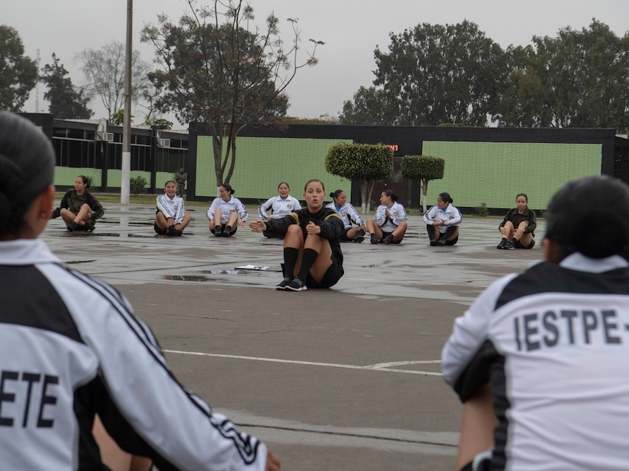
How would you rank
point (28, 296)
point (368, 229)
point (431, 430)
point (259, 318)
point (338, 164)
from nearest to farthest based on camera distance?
point (28, 296)
point (431, 430)
point (259, 318)
point (368, 229)
point (338, 164)

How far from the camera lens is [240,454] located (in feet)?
7.85

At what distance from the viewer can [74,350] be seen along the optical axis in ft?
7.00

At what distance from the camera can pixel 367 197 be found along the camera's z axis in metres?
45.6

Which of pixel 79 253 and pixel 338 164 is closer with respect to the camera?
pixel 79 253

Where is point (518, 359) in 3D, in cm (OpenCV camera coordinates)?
(51, 31, 240)

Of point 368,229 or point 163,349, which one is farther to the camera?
point 368,229

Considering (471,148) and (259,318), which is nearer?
(259,318)

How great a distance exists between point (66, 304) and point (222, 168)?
48.8 metres

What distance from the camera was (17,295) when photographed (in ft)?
7.10

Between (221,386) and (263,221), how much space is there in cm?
510

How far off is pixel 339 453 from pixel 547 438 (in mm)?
2437

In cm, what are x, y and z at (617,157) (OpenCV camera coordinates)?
(1567, -403, 5017)

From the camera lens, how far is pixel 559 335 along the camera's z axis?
7.79 ft

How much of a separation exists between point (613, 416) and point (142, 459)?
48.2 inches

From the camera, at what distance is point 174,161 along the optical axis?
68922 mm

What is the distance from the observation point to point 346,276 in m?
13.9

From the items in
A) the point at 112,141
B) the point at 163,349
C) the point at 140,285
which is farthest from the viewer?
the point at 112,141

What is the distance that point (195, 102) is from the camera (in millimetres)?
52175

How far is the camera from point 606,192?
2485 mm

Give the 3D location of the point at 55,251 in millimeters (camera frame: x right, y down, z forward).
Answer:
(-4372, 269, 16417)

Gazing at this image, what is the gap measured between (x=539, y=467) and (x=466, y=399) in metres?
0.58

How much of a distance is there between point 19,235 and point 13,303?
0.60 feet
